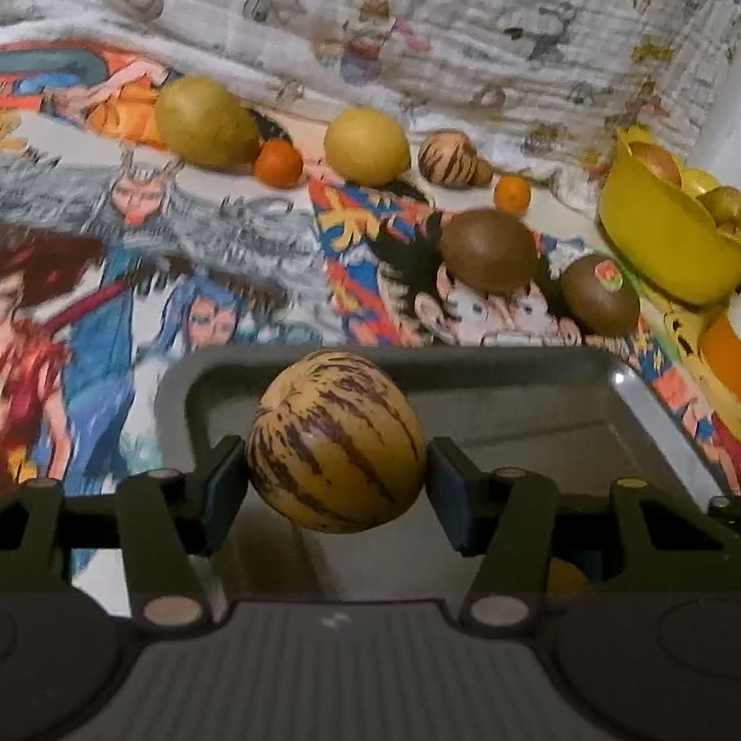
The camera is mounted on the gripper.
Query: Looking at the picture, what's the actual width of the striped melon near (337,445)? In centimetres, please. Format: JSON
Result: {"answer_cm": 4.5}
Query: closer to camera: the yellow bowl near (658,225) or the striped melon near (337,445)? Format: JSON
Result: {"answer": "striped melon"}
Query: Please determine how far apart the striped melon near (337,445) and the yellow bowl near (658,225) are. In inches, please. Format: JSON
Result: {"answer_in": 16.8}
